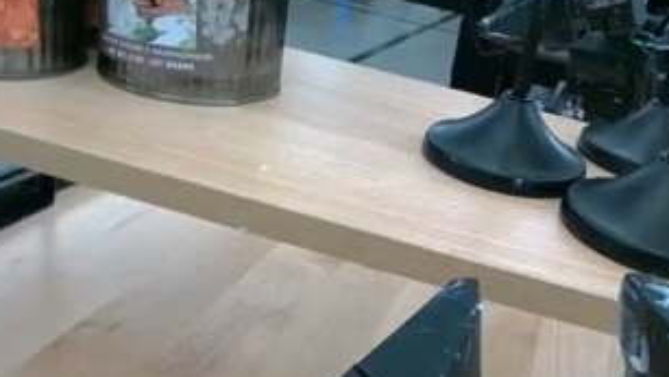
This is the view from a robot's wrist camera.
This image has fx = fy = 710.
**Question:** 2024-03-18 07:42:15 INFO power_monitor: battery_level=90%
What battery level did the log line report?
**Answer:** 90%

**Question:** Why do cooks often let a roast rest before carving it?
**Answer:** Resting helps the meat keep more of its juices when it is cut.

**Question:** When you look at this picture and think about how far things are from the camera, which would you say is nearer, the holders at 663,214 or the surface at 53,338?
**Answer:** holders at 663,214

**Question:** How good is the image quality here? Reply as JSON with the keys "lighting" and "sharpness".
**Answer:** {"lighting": "adequate", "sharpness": "slightly soft"}

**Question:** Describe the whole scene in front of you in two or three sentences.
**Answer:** A light wooden shelf or board runs across the view, with metal tins at the upper left and several black stands with flared round bases on the right. Below it is another wooden surface, and the dark tips of my gripper show at the bottom. Some dark, cluttered equipment is visible in the background at the upper right.

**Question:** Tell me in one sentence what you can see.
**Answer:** Metal tins and black flared stands sit on a light wooden shelf above another wooden surface, with dark gripper tips at the bottom of the view.

